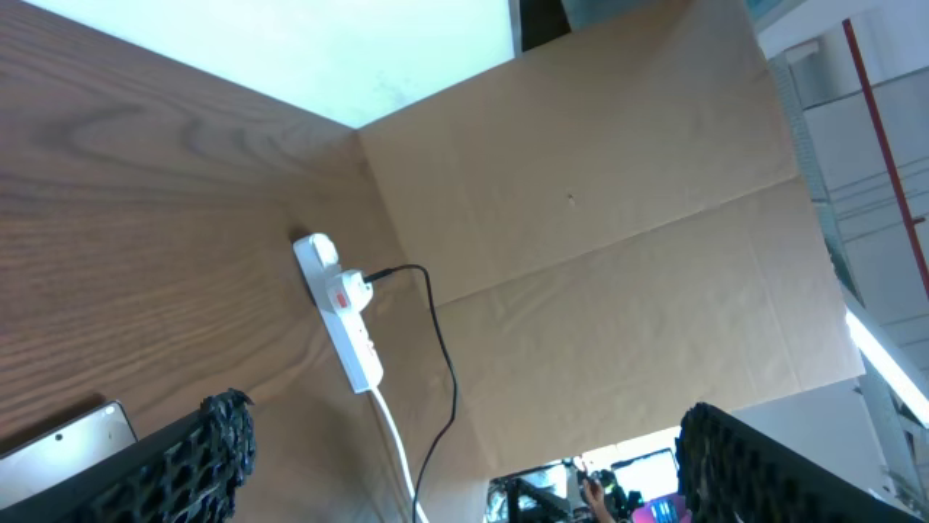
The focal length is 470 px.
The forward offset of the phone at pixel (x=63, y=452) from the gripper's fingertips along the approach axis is 0.11 m.
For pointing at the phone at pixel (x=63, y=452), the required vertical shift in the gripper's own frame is down.
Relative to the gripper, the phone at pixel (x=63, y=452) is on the left.
